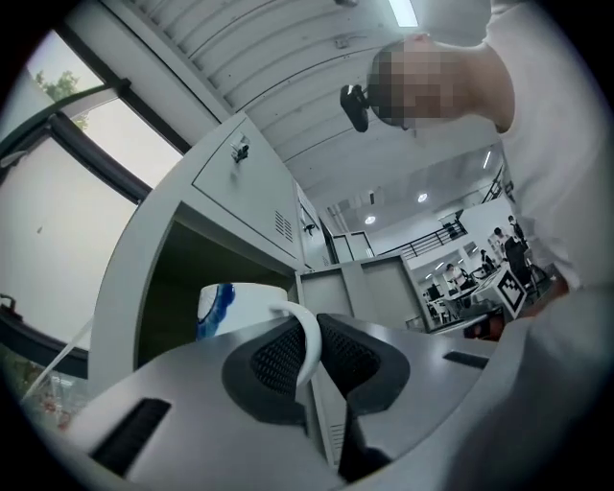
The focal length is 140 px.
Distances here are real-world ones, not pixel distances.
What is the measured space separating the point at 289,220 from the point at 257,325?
0.32 m

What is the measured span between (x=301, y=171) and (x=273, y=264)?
173.2 centimetres

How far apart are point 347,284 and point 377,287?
0.07m

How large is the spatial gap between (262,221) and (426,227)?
730.6 cm

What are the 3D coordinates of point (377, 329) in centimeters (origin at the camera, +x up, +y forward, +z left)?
(-4.8, 7.1, -4.0)

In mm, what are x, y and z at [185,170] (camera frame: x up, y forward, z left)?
(91, 133, 148)

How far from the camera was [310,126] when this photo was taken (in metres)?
1.25

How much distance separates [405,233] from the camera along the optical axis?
5.61 m

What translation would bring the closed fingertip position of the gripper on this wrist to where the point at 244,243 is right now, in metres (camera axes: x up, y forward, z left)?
(0.056, 0.090, 0.101)

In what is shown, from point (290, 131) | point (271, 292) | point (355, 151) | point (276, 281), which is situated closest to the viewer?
point (271, 292)

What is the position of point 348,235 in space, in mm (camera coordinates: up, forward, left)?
(69, 1023, -295)

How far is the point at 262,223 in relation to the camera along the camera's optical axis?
0.839 ft

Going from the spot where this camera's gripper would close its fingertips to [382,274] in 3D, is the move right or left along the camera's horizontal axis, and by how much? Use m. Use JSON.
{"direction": "right", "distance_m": 0.162}

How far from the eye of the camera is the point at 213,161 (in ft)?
0.60

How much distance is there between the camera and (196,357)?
0.151 feet

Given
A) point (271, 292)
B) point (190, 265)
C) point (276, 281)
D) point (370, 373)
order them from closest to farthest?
point (370, 373) → point (271, 292) → point (190, 265) → point (276, 281)

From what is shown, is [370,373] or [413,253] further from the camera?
[413,253]

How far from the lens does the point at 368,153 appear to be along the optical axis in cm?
156.4

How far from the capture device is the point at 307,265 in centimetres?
38.0

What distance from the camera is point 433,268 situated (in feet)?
16.16

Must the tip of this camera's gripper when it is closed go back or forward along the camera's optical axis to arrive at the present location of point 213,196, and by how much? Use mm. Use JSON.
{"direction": "forward", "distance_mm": 57}

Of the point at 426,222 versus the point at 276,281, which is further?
the point at 426,222

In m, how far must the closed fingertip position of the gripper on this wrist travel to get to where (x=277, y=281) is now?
0.24

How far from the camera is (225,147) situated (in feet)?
0.73

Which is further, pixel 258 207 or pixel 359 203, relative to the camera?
pixel 359 203

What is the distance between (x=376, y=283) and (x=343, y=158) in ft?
5.81

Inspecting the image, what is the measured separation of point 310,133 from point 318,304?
166.4cm
